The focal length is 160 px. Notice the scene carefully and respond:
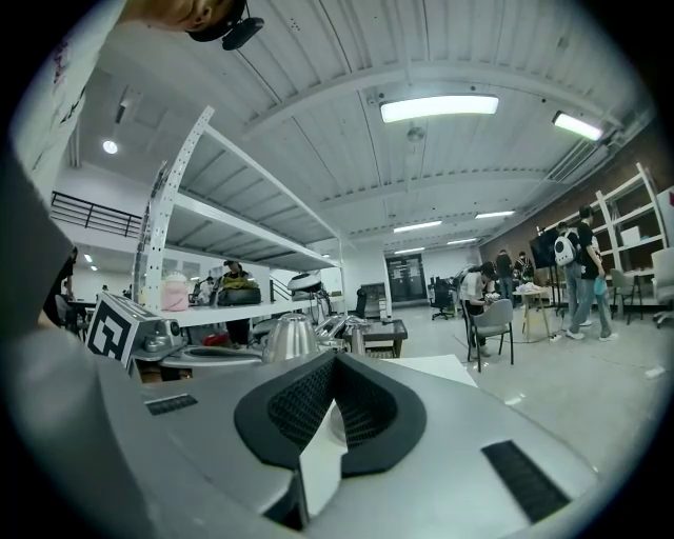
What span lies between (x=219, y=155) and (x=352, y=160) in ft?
6.177

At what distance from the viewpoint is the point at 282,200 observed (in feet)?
3.964

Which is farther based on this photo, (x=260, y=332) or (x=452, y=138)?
(x=452, y=138)

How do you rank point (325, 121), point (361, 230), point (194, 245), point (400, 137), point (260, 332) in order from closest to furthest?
point (194, 245)
point (260, 332)
point (325, 121)
point (400, 137)
point (361, 230)

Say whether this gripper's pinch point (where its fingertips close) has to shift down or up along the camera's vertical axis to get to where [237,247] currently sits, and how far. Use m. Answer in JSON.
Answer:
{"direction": "up", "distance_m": 0.199}

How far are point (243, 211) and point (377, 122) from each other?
69.33 inches

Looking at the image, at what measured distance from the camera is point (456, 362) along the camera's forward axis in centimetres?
46.4

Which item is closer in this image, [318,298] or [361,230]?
[318,298]

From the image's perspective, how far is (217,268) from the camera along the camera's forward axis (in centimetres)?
433.7

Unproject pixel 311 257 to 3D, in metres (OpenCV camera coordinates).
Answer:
(-0.235, -0.096, 1.408)

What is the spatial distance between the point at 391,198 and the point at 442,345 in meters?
2.982

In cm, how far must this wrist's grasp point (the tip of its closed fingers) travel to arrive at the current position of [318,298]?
127.5

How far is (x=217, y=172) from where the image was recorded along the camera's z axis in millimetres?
767

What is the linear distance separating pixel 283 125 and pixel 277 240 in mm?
1488

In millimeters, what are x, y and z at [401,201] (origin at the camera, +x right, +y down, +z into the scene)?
(1425, -1473, 3215)

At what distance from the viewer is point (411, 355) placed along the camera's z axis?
215.2 cm

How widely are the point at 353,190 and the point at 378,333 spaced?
97.07 inches

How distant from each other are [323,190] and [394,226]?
9.000 feet

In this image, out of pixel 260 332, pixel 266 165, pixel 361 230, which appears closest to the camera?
pixel 260 332

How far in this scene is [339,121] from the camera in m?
1.407

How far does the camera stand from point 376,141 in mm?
1704

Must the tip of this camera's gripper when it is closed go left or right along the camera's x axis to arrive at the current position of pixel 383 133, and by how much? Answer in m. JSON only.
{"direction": "right", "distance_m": 0.582}

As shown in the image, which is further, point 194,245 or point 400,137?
point 400,137

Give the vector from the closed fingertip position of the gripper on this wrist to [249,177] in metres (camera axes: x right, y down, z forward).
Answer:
(-0.576, -0.654, 0.778)

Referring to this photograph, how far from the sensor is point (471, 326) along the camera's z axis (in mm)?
1487

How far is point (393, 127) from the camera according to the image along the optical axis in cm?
148.3

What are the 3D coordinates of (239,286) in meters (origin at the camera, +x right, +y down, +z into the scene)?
(-0.684, 0.132, 1.003)
